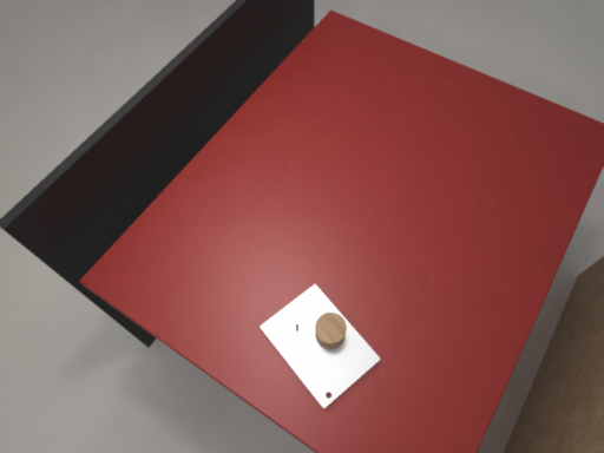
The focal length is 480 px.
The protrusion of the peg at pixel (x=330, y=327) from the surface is 0.044 metres.
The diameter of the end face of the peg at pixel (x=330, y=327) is 0.054 metres.
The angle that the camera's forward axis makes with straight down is 28°.
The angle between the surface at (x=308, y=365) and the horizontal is 0°.
